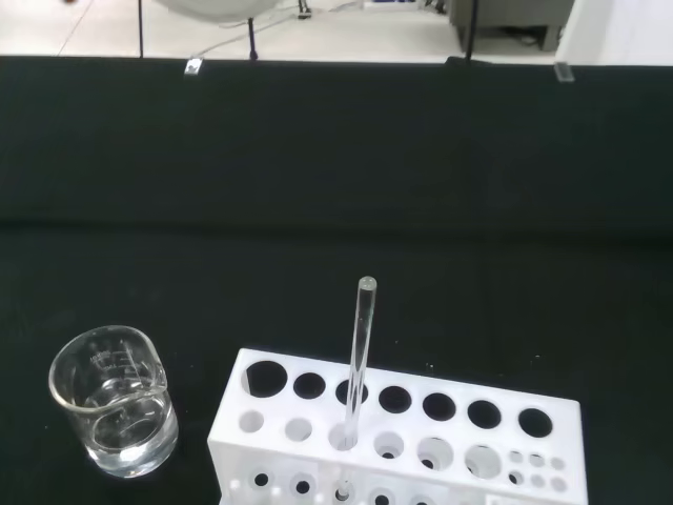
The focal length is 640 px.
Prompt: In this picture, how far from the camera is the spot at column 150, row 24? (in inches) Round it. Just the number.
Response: 97

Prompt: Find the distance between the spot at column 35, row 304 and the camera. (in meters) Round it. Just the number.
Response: 0.58

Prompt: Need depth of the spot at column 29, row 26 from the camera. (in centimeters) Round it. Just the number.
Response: 245

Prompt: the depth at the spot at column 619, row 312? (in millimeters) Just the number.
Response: 579

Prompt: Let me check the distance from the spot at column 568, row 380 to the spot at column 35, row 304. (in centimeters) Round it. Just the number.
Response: 47

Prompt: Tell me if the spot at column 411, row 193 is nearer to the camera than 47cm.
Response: No

